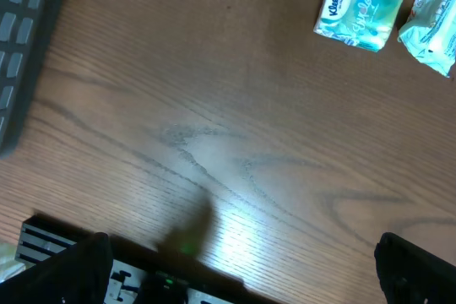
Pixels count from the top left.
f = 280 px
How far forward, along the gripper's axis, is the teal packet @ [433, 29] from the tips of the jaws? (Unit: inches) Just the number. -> 8.3
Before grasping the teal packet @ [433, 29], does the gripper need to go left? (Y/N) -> N
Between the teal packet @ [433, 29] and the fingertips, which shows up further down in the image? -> the fingertips
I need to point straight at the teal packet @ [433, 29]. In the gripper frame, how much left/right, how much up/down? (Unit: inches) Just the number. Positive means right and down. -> (7.2, -2.5)
